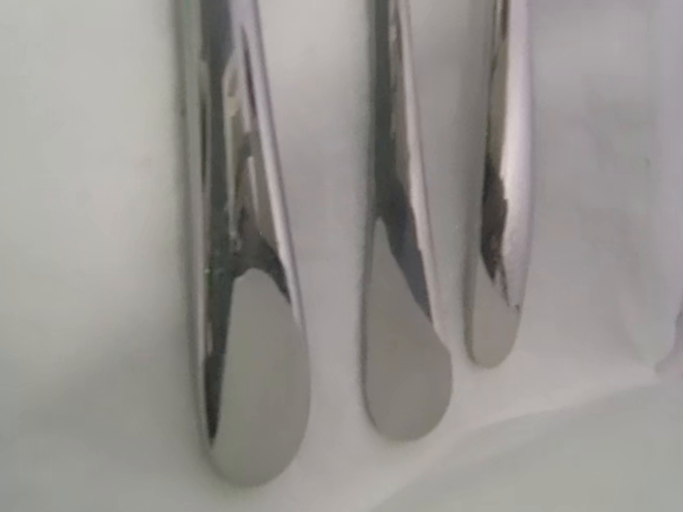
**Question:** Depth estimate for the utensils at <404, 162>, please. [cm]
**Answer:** 11.2 cm from the camera.

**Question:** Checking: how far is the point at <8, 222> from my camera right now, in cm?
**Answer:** Roughly 7.8 cm.

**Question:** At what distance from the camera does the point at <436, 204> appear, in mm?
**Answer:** The camera is 118 mm from the point at <436, 204>.

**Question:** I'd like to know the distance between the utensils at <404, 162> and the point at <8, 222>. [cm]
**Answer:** My estimate is 5.9 cm.

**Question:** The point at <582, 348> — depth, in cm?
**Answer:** Roughly 14.8 cm.

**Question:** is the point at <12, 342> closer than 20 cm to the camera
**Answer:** Yep

